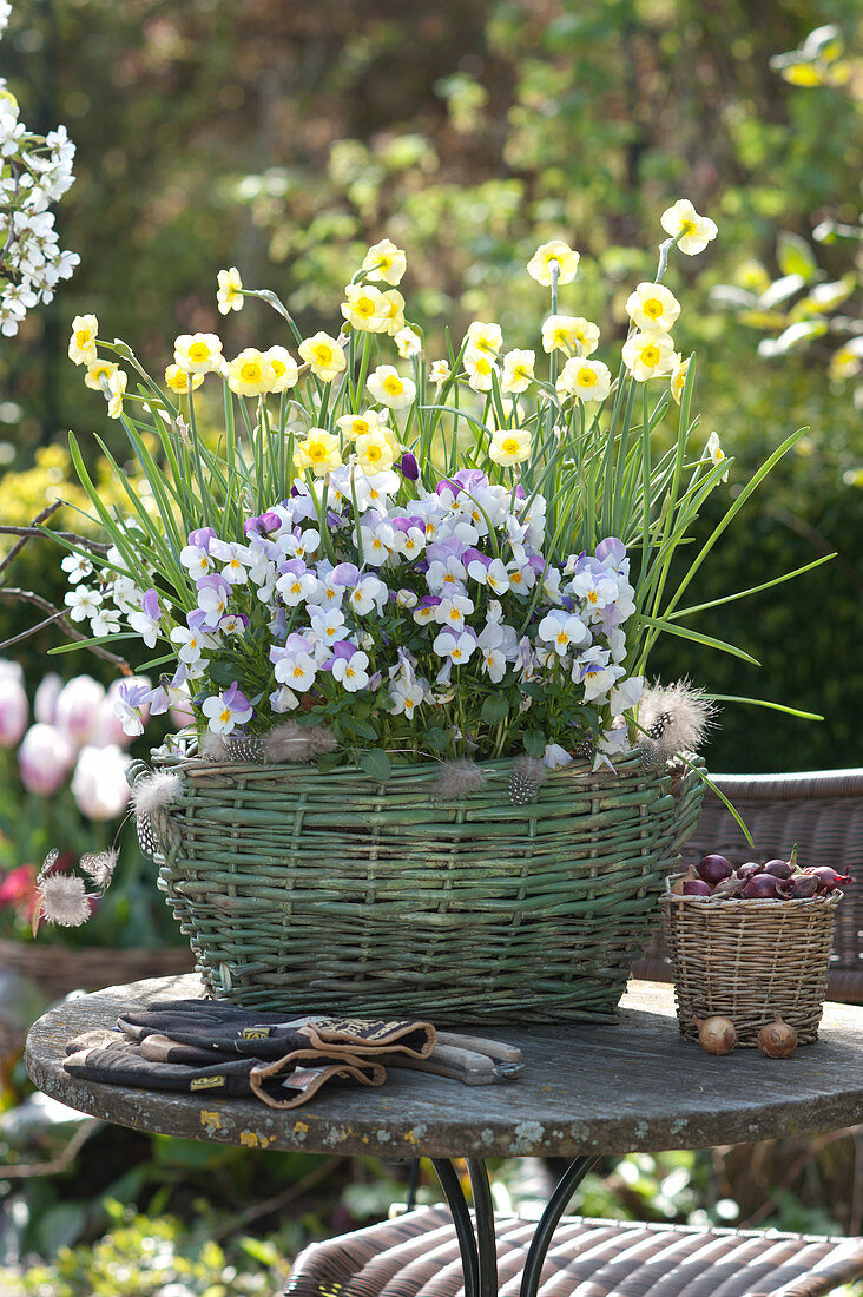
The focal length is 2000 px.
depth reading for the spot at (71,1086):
1.33 metres
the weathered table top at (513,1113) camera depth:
1.25 metres
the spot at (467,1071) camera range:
1.32 metres
